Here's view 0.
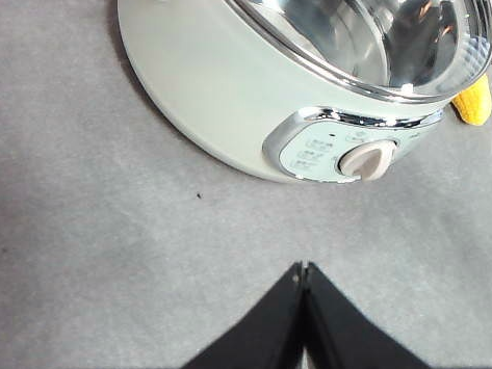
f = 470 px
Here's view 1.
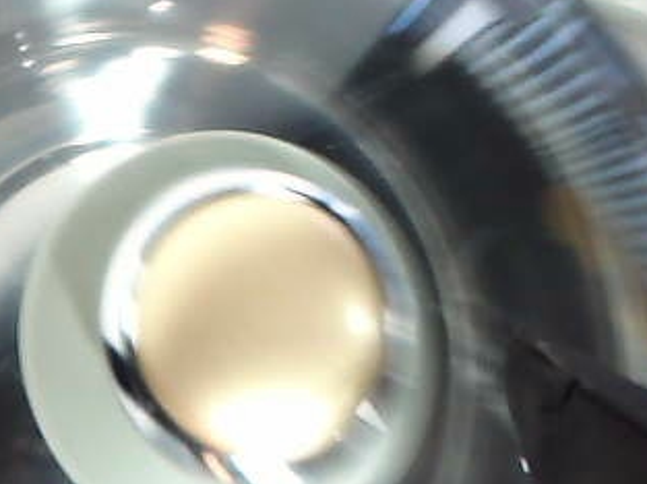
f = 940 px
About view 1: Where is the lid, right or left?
left
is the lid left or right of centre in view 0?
right
